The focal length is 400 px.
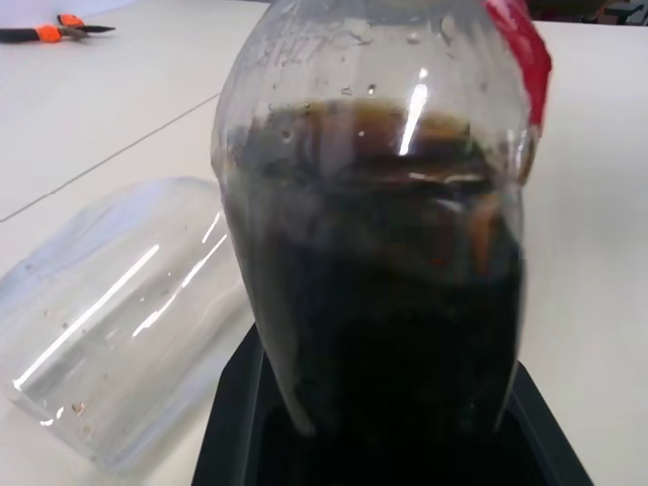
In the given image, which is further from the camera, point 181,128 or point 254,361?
point 181,128

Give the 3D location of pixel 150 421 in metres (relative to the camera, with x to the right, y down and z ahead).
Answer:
(-0.059, 0.059, 0.134)

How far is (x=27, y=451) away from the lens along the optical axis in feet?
0.416

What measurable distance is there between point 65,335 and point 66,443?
0.114 ft

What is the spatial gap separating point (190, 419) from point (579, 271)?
0.578 ft

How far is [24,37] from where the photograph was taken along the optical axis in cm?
48.0

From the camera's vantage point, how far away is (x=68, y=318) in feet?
0.445

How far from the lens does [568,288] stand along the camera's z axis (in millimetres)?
174

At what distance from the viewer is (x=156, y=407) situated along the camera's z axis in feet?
0.449

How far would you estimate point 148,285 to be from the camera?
0.489 ft

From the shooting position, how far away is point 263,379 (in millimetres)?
66

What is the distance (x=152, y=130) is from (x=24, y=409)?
0.712ft

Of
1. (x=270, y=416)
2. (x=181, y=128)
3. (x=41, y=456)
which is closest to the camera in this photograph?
(x=270, y=416)

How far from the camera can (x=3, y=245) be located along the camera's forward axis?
0.202 metres

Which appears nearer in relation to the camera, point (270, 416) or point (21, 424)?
point (270, 416)

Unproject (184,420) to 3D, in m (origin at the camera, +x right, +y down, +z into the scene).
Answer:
(-0.047, 0.059, 0.135)

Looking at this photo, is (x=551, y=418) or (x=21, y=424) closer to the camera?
(x=551, y=418)

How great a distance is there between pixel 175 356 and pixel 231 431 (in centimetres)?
9.8

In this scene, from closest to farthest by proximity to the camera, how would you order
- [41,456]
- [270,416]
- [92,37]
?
1. [270,416]
2. [41,456]
3. [92,37]

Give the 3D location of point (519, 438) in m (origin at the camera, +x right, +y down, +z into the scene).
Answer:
(0.031, 0.030, 0.062)

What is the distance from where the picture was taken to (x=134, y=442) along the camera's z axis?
12.9 centimetres

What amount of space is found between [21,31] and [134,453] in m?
0.572

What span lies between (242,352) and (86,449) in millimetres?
95
